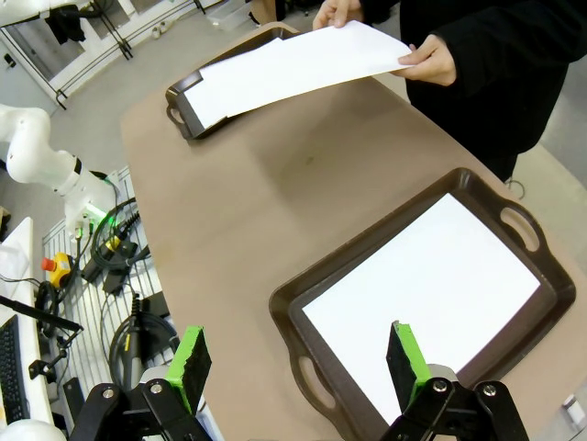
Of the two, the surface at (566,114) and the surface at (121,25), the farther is the surface at (121,25).
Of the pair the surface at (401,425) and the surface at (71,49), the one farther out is the surface at (71,49).
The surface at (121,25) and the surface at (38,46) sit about 3.4 feet from each other.
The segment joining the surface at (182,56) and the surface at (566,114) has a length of 10.1 feet.
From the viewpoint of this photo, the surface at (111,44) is 9.9 feet away.
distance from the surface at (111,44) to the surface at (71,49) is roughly 1.6 feet
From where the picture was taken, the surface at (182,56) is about 8.7 feet away.
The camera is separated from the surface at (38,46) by 8.3 feet.
